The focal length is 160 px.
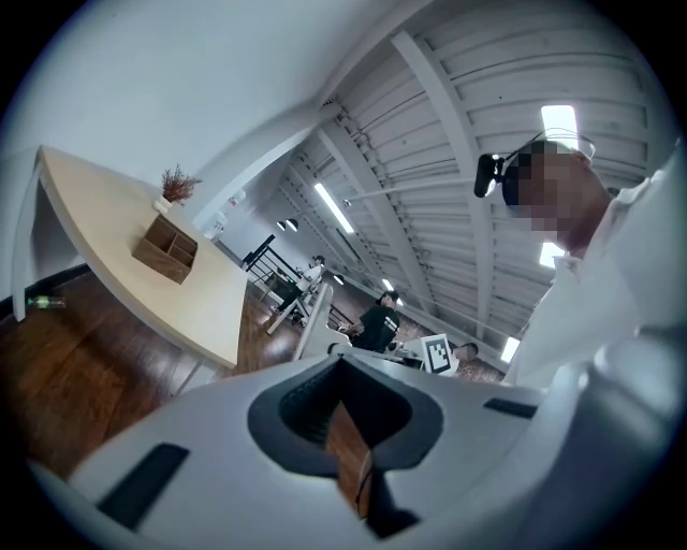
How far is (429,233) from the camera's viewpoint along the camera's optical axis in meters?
2.490

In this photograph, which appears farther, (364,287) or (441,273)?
(364,287)

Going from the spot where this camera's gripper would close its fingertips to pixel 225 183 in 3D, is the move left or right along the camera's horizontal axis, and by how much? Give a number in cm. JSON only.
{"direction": "left", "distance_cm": 119.0}

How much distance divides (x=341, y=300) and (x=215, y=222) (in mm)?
3381

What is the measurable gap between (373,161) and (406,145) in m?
0.650

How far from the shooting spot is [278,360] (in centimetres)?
182.8

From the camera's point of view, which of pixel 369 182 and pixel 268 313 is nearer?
pixel 369 182

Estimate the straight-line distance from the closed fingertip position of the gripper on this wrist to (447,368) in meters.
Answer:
0.200

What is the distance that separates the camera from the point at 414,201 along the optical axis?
2.208 metres

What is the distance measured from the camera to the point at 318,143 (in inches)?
97.93

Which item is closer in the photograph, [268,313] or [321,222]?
[268,313]

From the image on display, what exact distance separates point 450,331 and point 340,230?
3.881m

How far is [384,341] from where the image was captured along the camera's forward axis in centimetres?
145.5

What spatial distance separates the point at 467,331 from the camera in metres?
3.467

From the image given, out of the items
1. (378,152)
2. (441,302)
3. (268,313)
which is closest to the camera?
(378,152)

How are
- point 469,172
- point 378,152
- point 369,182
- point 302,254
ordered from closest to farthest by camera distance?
point 469,172, point 378,152, point 369,182, point 302,254

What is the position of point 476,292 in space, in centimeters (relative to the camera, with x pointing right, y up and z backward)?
(251.4, -34.5, -257.3)

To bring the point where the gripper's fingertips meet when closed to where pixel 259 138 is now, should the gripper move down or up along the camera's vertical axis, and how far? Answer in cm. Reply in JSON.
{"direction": "up", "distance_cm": 148.2}

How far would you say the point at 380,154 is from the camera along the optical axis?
6.335 feet

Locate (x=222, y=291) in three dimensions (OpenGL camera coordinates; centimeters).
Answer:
(-56.5, -8.0, -65.5)

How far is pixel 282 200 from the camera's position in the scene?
4149 mm

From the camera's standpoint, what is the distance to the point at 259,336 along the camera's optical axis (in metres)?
1.961

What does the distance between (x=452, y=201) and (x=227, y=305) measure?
2.447 meters

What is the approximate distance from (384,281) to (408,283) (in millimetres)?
609

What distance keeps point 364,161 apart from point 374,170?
0.206 metres

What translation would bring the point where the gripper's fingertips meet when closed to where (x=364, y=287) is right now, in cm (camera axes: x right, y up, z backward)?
(59.3, -31.6, -452.8)

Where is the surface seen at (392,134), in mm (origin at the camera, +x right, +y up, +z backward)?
(593, 1704, -1570)
